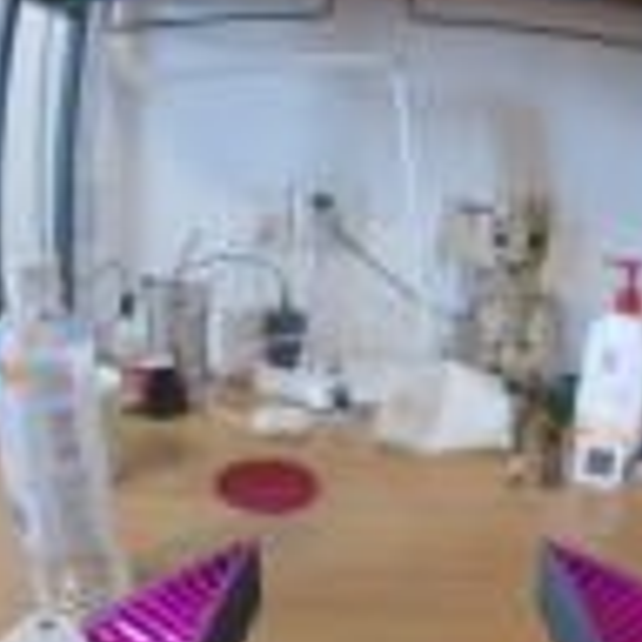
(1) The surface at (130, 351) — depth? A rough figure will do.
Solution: 30 in
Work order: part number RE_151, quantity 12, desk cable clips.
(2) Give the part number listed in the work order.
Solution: RE_151
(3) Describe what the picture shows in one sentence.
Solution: A wooden desk against a pale wall holds a clear plastic bottle, a round flat disc, cables, a white lamp, a figurine and a pump bottle, with two gripper fingers at the bottom edge.
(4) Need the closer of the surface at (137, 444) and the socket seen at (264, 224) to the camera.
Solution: the surface at (137, 444)
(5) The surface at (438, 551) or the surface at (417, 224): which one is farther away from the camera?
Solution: the surface at (417, 224)
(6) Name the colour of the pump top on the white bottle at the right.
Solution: Red
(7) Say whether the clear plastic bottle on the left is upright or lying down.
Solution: The clear plastic bottle is standing upright.
